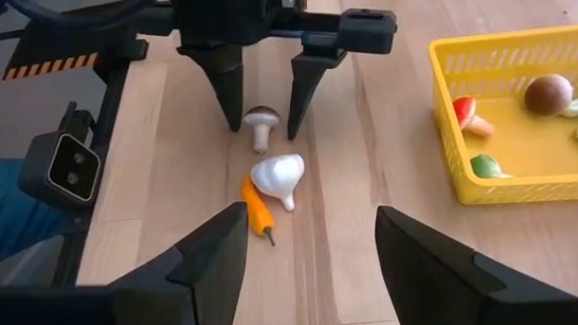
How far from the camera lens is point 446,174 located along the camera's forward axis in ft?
0.819

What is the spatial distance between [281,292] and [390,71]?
0.206 meters

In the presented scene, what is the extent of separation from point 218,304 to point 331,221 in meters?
0.177

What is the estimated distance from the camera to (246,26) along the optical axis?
0.591 ft

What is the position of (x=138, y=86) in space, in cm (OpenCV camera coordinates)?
(-15.0, -7.6, 33.9)

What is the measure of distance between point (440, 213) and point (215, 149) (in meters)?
0.179

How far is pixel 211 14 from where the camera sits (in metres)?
0.179

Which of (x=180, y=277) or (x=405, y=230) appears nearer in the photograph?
(x=180, y=277)

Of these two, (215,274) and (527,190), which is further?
(527,190)

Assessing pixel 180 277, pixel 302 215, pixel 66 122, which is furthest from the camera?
pixel 66 122

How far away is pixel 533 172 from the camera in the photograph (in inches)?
9.38

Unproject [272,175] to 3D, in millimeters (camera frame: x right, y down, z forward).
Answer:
(-11, 9, 232)

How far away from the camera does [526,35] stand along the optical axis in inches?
9.08

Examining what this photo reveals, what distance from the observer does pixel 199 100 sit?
0.318 metres

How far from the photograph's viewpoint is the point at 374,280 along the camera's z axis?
221 mm

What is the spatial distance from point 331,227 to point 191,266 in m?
0.185

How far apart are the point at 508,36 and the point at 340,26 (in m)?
0.119

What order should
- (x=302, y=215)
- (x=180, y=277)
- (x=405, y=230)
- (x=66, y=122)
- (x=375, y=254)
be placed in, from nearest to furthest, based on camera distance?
(x=180, y=277)
(x=405, y=230)
(x=375, y=254)
(x=302, y=215)
(x=66, y=122)

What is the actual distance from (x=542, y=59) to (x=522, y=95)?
0.105ft

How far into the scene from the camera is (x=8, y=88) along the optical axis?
1606 mm

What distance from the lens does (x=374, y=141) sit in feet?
0.889

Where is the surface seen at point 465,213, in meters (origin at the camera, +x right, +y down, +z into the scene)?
(0.119, 0.034, 0.234)

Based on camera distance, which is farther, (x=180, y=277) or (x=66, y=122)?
(x=66, y=122)
